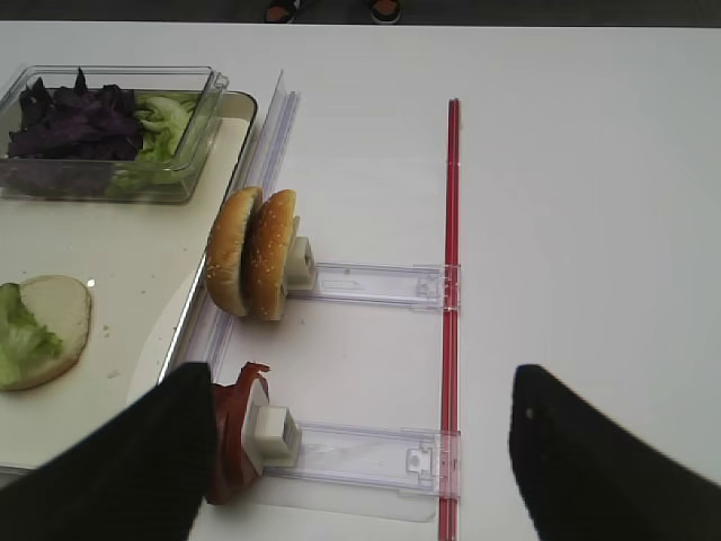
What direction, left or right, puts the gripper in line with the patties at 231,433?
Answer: left
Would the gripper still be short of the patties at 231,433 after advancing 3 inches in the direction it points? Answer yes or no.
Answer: yes
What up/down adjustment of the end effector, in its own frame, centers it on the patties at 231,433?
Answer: down by 4.8 inches
